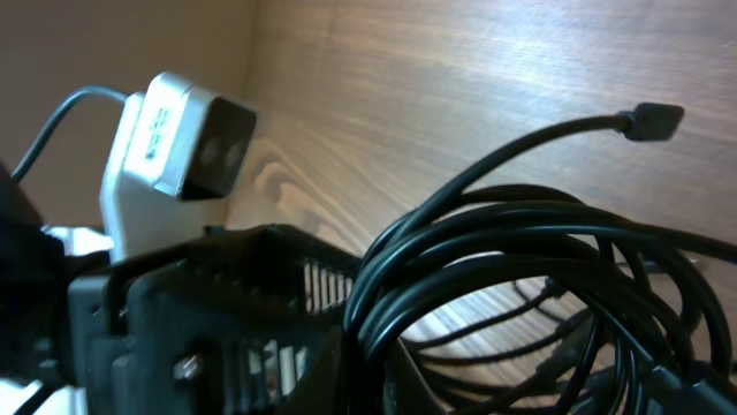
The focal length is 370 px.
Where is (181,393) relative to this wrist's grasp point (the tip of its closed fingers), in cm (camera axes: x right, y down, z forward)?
(-5.2, 1.8, 1.0)

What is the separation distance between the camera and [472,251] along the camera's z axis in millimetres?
91

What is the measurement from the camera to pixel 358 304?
0.306 ft

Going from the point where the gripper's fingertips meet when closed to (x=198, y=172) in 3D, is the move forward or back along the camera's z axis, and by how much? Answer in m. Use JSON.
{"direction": "forward", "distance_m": 0.042}

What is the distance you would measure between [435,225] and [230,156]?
9.2 centimetres

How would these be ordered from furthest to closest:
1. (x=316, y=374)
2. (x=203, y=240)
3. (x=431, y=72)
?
(x=431, y=72) > (x=203, y=240) > (x=316, y=374)

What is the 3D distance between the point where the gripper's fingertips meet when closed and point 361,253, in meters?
0.376

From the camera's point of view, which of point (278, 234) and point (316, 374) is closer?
point (316, 374)

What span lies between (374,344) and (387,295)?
0.038ft

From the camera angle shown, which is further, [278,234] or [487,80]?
[487,80]

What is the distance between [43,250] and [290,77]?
488 millimetres

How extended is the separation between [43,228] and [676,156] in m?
0.347

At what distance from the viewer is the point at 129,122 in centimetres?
13.6

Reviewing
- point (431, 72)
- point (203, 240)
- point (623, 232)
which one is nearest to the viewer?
point (623, 232)

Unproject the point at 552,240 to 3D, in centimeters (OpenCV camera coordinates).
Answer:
(4.6, 0.8, 9.1)

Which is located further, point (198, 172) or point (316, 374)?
point (198, 172)

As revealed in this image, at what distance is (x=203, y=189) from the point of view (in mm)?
141

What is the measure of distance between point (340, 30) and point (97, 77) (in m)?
0.410

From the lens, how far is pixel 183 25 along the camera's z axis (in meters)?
0.627

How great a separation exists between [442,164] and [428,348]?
192 millimetres

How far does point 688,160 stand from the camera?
228mm

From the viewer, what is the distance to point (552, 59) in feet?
0.943

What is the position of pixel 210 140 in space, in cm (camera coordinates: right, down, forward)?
(-5.6, -2.4, 13.5)

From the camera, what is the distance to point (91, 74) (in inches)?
23.13

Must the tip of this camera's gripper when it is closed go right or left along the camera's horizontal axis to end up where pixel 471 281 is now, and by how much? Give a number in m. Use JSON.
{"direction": "right", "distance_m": 0.025}

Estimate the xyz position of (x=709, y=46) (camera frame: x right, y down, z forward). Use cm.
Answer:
(20.4, -9.5, 21.9)

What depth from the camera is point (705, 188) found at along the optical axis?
0.729ft
